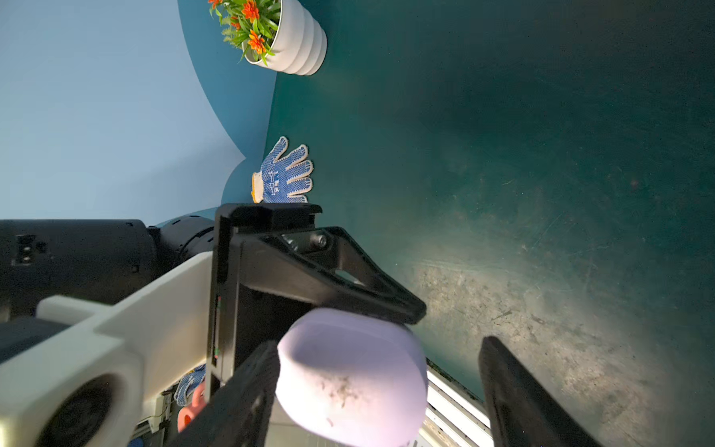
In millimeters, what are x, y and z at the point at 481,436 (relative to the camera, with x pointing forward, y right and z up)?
(356, 158, -250)

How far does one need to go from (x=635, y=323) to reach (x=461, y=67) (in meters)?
0.325

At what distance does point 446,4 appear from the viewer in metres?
0.348

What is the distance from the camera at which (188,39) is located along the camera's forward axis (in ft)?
1.718

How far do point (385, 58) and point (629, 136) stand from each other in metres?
0.332

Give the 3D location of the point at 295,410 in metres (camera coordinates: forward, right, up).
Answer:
(0.114, -0.024, -0.068)

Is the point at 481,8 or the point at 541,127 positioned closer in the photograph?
the point at 541,127

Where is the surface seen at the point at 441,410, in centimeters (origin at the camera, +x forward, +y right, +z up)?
(39.1, 11.8, -24.1)

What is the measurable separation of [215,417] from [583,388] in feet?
1.191

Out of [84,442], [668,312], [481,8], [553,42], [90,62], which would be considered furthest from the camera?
[90,62]

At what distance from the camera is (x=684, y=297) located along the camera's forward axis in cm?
22.9

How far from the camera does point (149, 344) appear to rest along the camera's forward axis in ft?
0.378

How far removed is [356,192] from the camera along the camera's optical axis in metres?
0.472

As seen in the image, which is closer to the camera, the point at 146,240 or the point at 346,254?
the point at 346,254

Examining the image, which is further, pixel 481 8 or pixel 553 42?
pixel 481 8

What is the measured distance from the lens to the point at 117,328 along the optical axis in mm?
100

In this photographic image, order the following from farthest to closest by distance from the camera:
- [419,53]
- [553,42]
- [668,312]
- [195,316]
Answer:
[419,53] → [553,42] → [668,312] → [195,316]

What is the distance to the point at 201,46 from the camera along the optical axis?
538 mm

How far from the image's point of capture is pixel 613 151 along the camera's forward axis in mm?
250

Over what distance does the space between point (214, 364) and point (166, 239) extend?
0.347 feet

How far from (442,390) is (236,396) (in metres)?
0.392

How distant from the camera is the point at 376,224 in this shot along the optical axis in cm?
44.7

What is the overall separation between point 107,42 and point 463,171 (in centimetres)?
62.4
